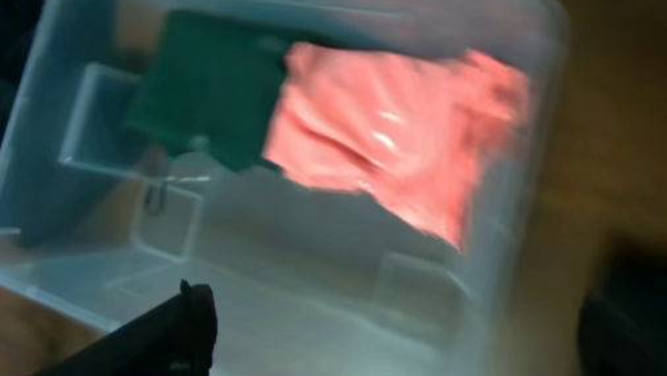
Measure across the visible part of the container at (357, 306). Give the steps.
Real size ~ 41.4 cm
Edge pixels: (14, 104), (522, 223)
Size in pixels = sqrt((522 - 14)**2 + (223 - 104)**2) = 522 px
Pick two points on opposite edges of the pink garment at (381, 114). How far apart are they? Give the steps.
Real size ~ 16.5 cm
Edge pixels: (288, 77), (486, 157)
Size in pixels = sqrt((486 - 288)**2 + (157 - 77)**2) = 214 px
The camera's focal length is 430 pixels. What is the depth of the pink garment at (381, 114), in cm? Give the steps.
Distance from the camera = focal length * real size / size in pixels = 430 * 16.5 / 214 = 33.2 cm
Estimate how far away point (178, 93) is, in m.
0.372
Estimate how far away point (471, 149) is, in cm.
31.2
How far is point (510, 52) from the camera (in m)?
0.295
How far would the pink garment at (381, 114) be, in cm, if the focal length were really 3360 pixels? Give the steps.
Distance from the camera = focal length * real size / size in pixels = 3360 * 16.5 / 214 = 259.1 cm
